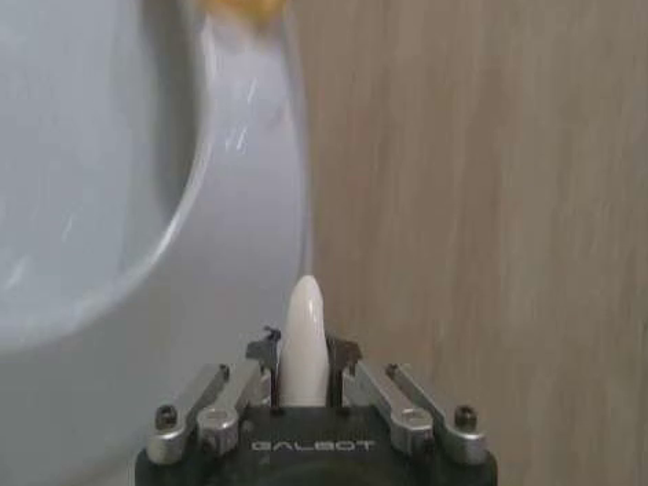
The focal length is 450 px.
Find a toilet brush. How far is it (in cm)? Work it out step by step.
Pixel: (304, 339)
Opposite edges: (281, 341), (325, 341)
Apparent size = 325 - 281 = 44 px
Physical size ≈ 1.9 cm
Distance from the camera = focal length · physical size / apparent size = 450 · 1.9 / 44 = 19.4 cm
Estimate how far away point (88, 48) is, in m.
0.284
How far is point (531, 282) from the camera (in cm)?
47.0
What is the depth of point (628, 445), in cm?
40.4
